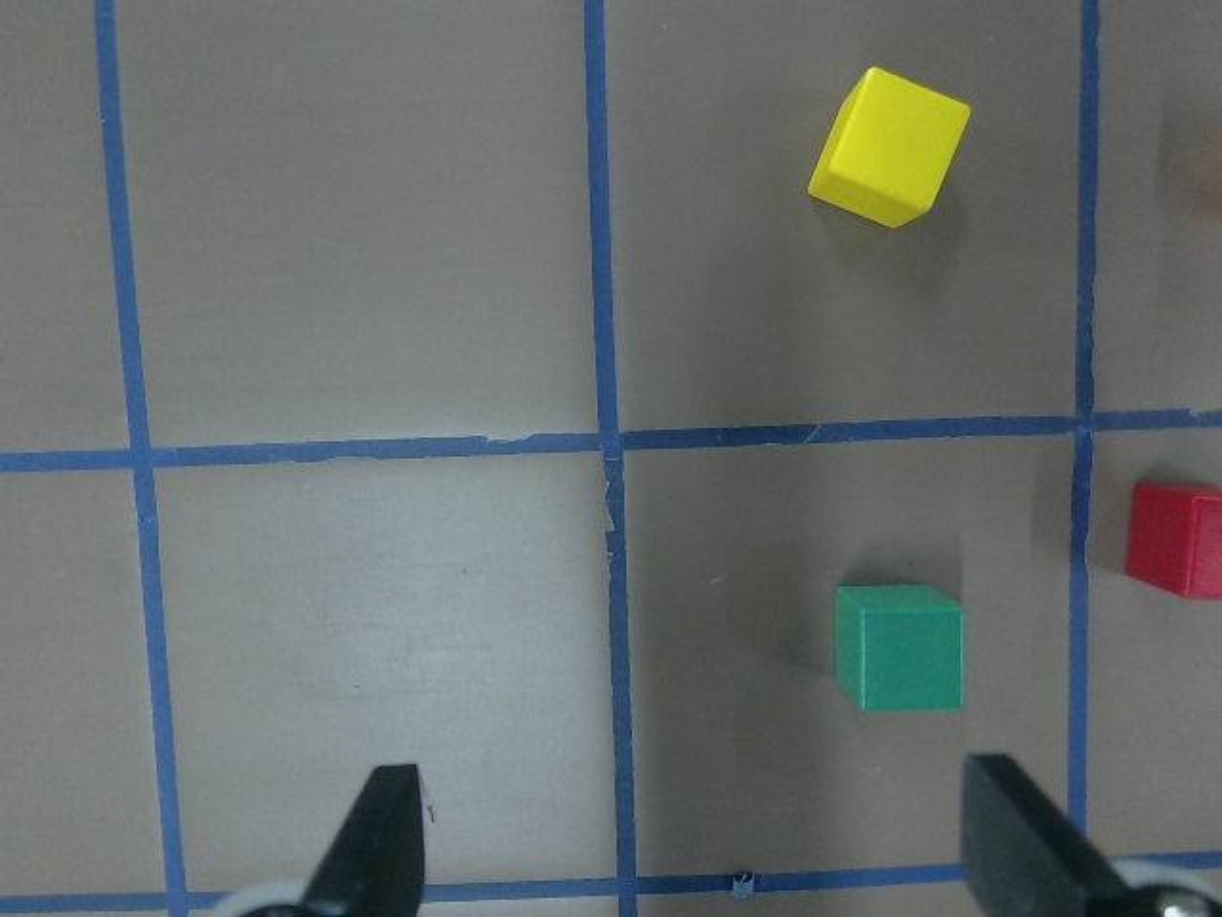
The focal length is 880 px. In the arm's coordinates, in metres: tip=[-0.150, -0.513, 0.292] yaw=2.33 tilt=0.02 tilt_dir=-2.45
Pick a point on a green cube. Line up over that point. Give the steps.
Green cube: pixel (898, 631)
Going straight down, the gripper lands at: (639, 525)
Error right in the picture ≈ 0.119 m
Error up in the picture ≈ -0.044 m
Picture right, in the arm's axes = (cos(yaw), sin(yaw)) = (cos(2.33), sin(2.33)) = (-0.688, 0.725)
Picture up, in the arm's axes = (-sin(yaw), cos(yaw)) = (-0.725, -0.688)
Move = error right × picture right + error up × picture up = 0.119 × (-0.688, 0.725) + (-0.044) × (-0.725, -0.688) = (-0.050, 0.117) m
New position = tip + move = (-0.150, -0.513) + (-0.050, 0.117) = (-0.200, -0.396) m
Distance to move = √((-0.050)² + 0.117²) = 0.127 m
Already lined up (within 0.02 m)? 0.127 ≥ 0.02, so no
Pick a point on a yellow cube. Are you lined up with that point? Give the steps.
Yellow cube: pixel (898, 132)
Going straight down, the gripper lands at: (639, 525)
Error right in the picture ≈ 0.114 m
Error up in the picture ≈ 0.181 m
Picture right, in the arm's axes = (cos(yaw), sin(yaw)) = (cos(2.33), sin(2.33)) = (-0.688, 0.725)
Picture up, in the arm's axes = (-sin(yaw), cos(yaw)) = (-0.725, -0.688)
Move = error right × picture right + error up × picture up = 0.114 × (-0.688, 0.725) + 0.181 × (-0.725, -0.688) = (-0.210, -0.042) m
New position = tip + move = (-0.150, -0.513) + (-0.210, -0.042) = (-0.360, -0.555) m
Distance to move = √((-0.210)² + (-0.042)²) = 0.214 m
Lined up (within 0.02 m)? 0.214 ≥ 0.02, so no
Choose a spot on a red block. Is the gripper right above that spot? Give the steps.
Red block: pixel (1177, 516)
Going straight down, the gripper lands at: (639, 525)
Error right in the picture ≈ 0.255 m
Error up in the picture ≈ 0.006 m
Picture right, in the arm's axes = (cos(yaw), sin(yaw)) = (cos(2.33), sin(2.33)) = (-0.688, 0.725)
Picture up, in the arm's axes = (-sin(yaw), cos(yaw)) = (-0.725, -0.688)
Move = error right × picture right + error up × picture up = 0.255 × (-0.688, 0.725) + 0.006 × (-0.725, -0.688) = (-0.180, 0.181) m
New position = tip + move = (-0.150, -0.513) + (-0.180, 0.181) = (-0.330, -0.332) m
Distance to move = √((-0.180)² + 0.181²) = 0.255 m
Lined up (within 0.02 m)? 0.255 ≥ 0.02, so no
